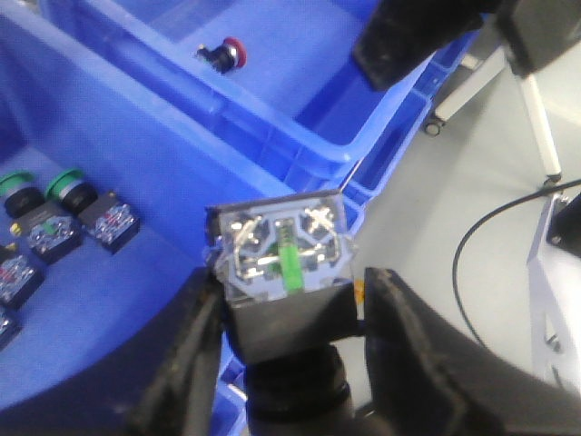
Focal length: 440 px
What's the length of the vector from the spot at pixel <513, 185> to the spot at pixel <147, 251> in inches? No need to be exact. 61 inches
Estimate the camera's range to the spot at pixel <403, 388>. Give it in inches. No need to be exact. 3 inches
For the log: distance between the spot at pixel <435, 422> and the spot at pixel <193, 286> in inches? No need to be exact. 2 inches
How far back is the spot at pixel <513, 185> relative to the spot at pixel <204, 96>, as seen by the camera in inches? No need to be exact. 51 inches
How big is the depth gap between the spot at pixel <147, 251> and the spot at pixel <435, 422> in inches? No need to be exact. 13 inches
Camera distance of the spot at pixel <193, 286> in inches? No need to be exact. 4 inches
